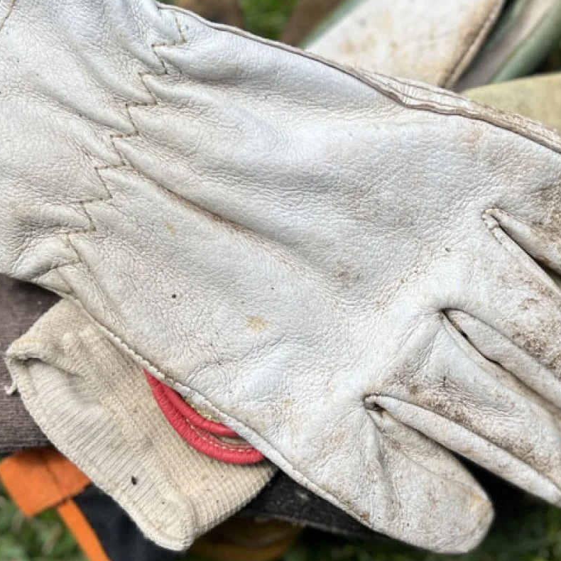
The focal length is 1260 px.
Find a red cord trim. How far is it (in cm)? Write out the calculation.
Pixel: (202, 428)
Edge pixels: (145, 373), (253, 464)
Size in the image = √((253 − 145)² + (464 − 373)²) = 141 px
Real size ≈ 4.5 cm
Depth = focal length × real size ÷ size in the image = 1260 × 4.5 ÷ 141 = 40.2 cm
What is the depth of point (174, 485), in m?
0.396
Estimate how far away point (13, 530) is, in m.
0.514
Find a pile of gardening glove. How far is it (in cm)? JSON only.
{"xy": [331, 248], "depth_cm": 39.0}
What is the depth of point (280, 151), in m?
0.380
